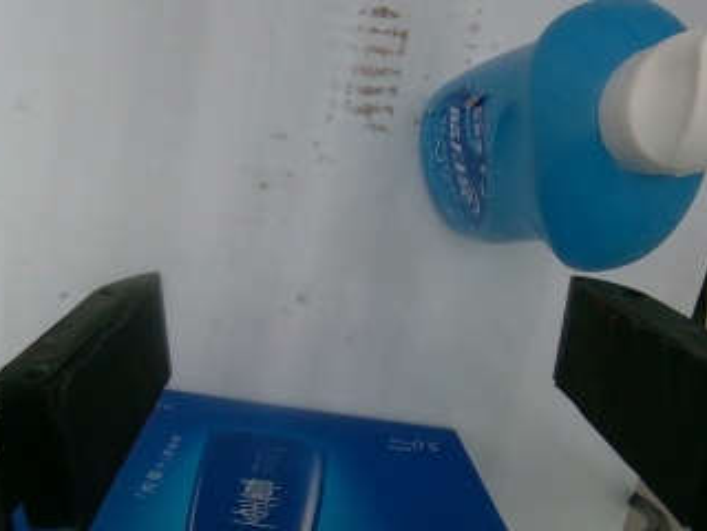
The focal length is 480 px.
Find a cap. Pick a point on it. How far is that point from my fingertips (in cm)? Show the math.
Where the fingertips would meet: pixel (357, 293), depth ~ 11.2 cm
Cap: pixel (690, 94), depth ~ 10.7 cm
Ahead = object depth - fingertip depth = 10.7 - 11.2 = -0.5 cm
Right of the fingertips ~ 7.5 cm
Down from the fingertips ~ -4.5 cm
Distance = sqrt(ahead**2 + right**2 + down**2) = sqrt((-0.5)**2 + 7.5**2 + (-4.5)**2) = 8.8 cm
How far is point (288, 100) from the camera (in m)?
0.292
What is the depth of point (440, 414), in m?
0.325
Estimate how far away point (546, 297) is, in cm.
31.3
